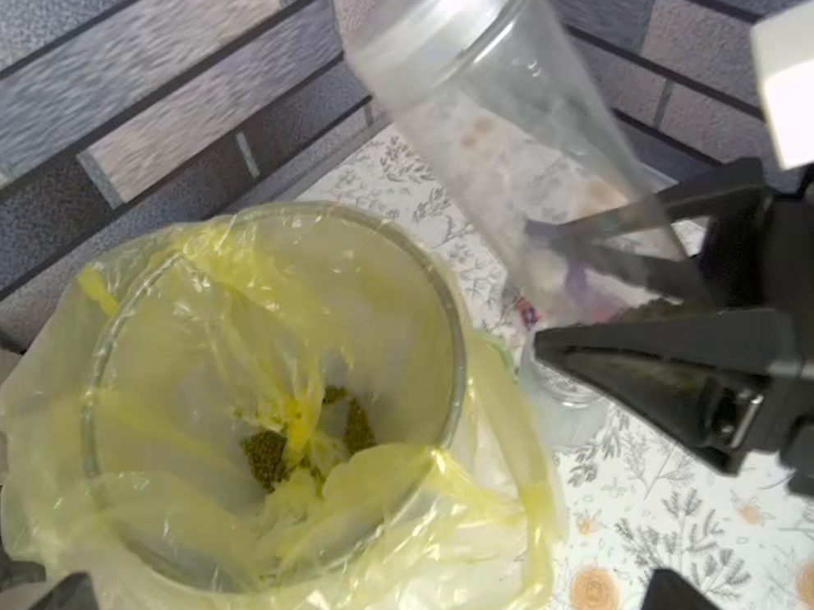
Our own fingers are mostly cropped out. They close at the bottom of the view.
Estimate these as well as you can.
- the whitish translucent lid near (445, 4) left-right relation to gripper: Right
- forward TCP travel left to the whitish translucent lid near (445, 4): 9.6 cm
- end effector lateral offset to the yellow bag near (199, 339): Left 12.0 cm
- the yellow bag near (199, 339) z distance from camera: 40.8 cm
- EE vertical move in image to aim at the whitish translucent lid near (445, 4): Up
